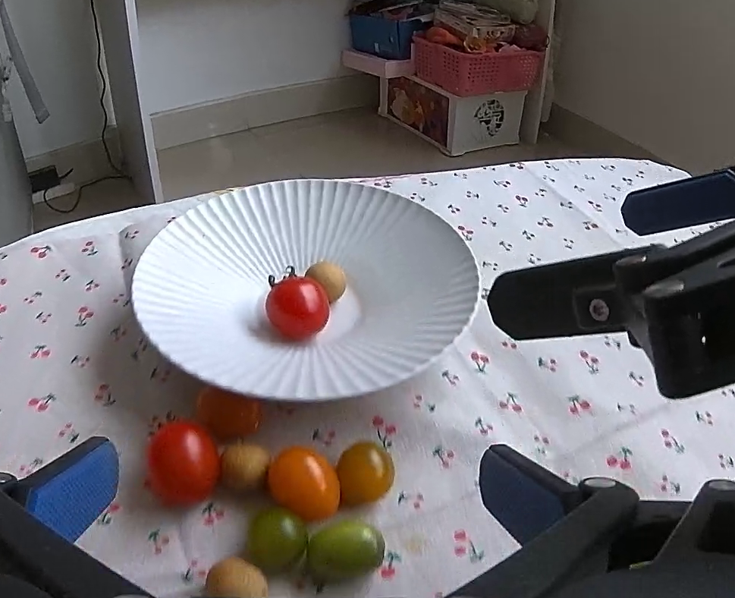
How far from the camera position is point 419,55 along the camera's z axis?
4.186ft

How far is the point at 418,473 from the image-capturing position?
28.6 cm

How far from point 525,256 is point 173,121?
112.9cm

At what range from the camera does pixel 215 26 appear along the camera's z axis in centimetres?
123.2

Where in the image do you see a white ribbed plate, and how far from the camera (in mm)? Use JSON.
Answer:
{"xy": [234, 229], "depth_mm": 396}

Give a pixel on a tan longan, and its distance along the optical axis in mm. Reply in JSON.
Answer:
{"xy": [326, 280], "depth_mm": 362}

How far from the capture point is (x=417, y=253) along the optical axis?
0.383 meters

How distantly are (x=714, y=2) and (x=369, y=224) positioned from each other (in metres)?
1.055

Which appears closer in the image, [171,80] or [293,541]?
[293,541]

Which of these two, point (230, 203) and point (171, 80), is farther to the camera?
point (171, 80)

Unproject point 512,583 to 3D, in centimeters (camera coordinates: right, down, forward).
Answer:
(2.0, 3.7, 6.6)

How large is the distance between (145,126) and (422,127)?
0.759m

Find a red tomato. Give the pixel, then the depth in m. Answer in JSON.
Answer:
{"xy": [297, 309], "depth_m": 0.333}

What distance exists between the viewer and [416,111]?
1404 mm

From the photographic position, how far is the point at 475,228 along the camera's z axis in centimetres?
47.1

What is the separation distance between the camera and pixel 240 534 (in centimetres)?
25.2

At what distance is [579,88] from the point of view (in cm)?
131.0

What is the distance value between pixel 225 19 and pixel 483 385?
1229 millimetres

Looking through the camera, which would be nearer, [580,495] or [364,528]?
[580,495]

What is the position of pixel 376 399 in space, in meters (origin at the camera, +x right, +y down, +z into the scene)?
(0.006, 0.057, 0.319)
